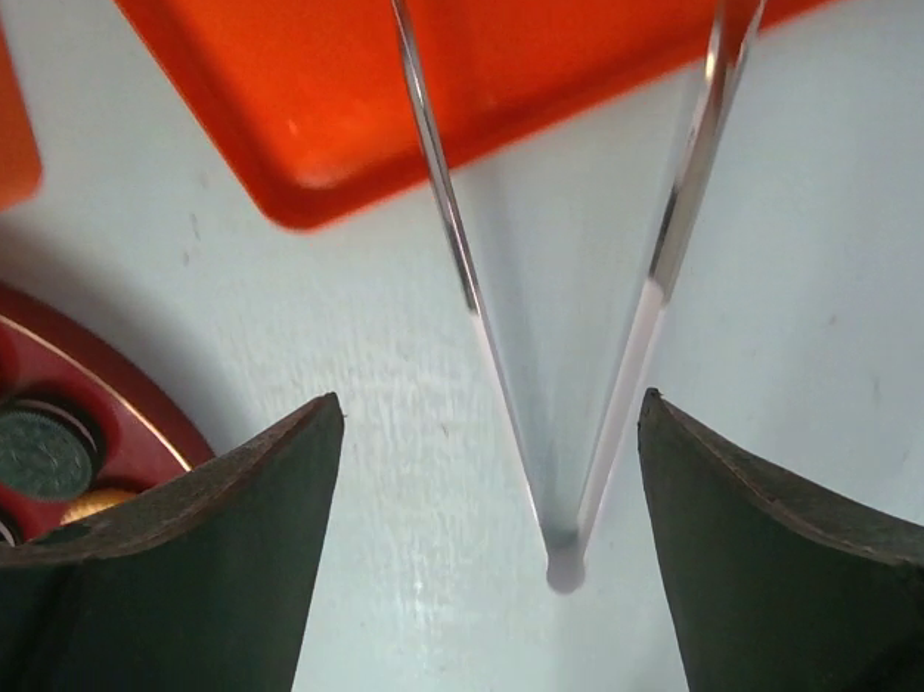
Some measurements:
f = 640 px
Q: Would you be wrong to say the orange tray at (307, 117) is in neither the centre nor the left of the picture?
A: Yes.
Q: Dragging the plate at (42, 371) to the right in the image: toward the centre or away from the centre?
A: Toward the centre.
